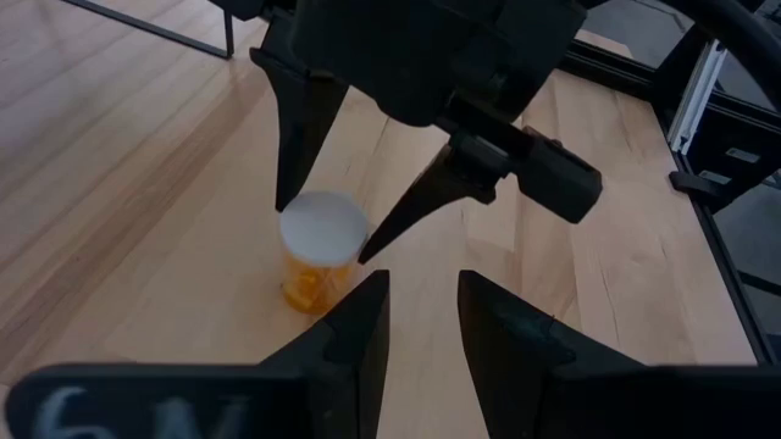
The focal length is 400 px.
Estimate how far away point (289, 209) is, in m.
0.203
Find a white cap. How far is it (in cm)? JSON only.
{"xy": [323, 224], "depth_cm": 20.1}
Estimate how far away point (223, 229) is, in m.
0.260
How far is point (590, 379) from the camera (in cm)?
5.1
